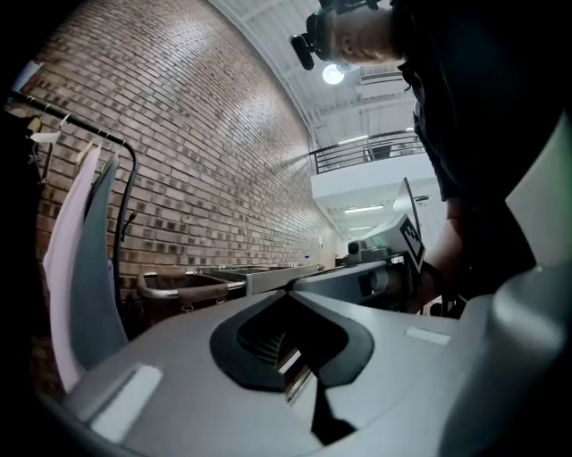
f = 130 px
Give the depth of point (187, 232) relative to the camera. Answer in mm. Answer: Approximately 689 mm
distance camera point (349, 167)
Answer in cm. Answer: Approximately 280.1 cm
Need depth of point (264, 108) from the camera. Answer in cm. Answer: Approximately 164.8 cm
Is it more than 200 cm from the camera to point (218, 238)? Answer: No
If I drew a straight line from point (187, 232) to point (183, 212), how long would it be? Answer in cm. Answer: Approximately 11.7 cm
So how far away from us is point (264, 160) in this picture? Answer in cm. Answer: Approximately 150.8 cm
